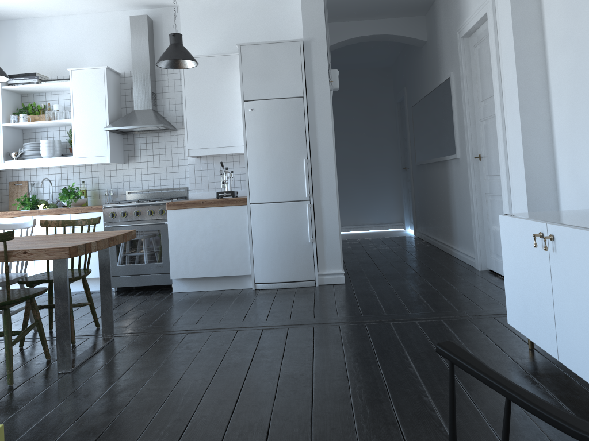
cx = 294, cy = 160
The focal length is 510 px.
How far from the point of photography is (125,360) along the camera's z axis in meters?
2.99

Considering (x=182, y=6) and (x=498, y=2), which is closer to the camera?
(x=498, y=2)

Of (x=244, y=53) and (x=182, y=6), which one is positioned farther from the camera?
(x=182, y=6)

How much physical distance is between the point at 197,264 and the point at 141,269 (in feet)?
2.06

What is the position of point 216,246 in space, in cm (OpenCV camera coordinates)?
(-75, 82, 484)

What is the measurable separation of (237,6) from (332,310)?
11.5ft

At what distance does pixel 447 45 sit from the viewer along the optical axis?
5764 millimetres

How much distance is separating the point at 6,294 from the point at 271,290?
2.35 metres

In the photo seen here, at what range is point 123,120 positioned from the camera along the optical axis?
212 inches

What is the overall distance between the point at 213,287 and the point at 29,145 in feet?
8.63

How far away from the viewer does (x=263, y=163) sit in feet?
15.9

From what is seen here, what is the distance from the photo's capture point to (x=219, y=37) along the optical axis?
5.64 metres

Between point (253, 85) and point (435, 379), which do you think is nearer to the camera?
point (435, 379)

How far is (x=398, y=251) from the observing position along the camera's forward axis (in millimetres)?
6708

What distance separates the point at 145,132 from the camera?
5753mm

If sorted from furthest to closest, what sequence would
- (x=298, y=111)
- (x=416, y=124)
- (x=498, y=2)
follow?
1. (x=416, y=124)
2. (x=298, y=111)
3. (x=498, y=2)

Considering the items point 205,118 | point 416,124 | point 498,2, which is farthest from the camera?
point 416,124

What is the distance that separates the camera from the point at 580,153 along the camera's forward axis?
9.94 ft

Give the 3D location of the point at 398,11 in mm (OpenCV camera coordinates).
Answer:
(1340, -1908, 6500)

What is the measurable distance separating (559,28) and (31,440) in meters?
3.55

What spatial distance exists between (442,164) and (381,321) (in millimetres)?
3293

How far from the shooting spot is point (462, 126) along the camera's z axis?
17.7ft

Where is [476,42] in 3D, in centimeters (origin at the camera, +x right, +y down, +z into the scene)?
(177, -115, 491)
